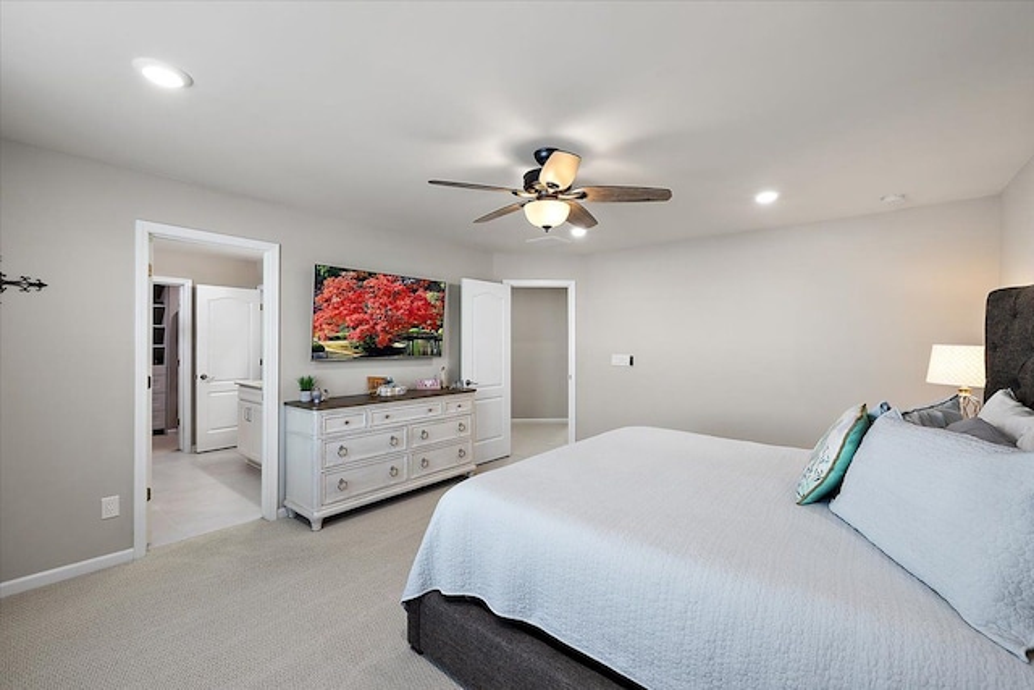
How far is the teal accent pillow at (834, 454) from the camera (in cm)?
170.3
